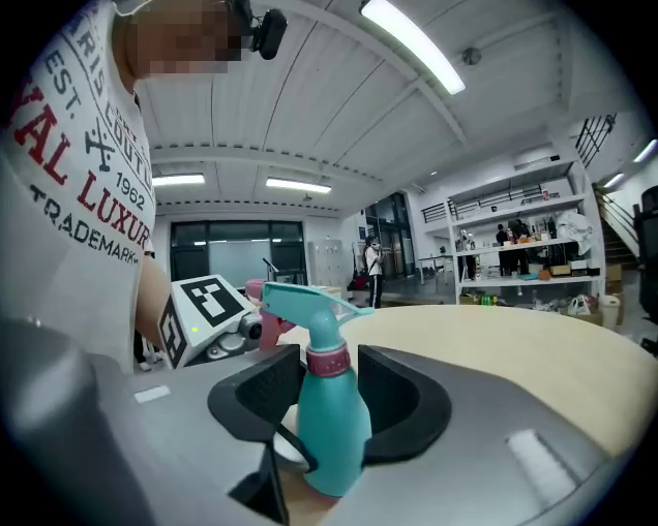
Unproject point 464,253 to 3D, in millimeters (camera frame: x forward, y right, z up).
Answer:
(1642, 1720, 128)

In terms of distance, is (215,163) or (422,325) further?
(215,163)

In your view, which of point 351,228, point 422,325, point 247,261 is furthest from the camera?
point 351,228

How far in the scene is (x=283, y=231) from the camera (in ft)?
14.255

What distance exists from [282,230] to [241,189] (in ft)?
5.427

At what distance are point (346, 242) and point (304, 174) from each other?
259.0 centimetres

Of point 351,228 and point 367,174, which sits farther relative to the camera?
point 351,228

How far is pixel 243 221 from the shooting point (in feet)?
12.620

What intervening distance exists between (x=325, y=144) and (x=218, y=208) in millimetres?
2937

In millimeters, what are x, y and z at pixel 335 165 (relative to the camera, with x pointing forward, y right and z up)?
(2608, 123, 1777)

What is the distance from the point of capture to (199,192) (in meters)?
2.600

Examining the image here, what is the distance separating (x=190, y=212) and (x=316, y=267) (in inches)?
135.78

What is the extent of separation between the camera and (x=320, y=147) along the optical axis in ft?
6.894

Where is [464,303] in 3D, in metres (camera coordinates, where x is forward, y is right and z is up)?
(1.645, 1.767, -0.518)

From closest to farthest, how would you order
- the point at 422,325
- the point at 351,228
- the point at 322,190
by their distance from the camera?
the point at 422,325, the point at 322,190, the point at 351,228

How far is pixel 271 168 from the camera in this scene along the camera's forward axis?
246.3 cm

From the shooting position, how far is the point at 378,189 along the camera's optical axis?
3.310m

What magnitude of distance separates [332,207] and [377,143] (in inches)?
100.84

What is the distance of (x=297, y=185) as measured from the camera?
8.206 feet

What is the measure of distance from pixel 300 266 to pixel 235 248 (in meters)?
1.837

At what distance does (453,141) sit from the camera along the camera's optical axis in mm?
1805

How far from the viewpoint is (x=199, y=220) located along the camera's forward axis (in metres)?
3.243

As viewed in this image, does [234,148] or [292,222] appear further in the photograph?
[292,222]
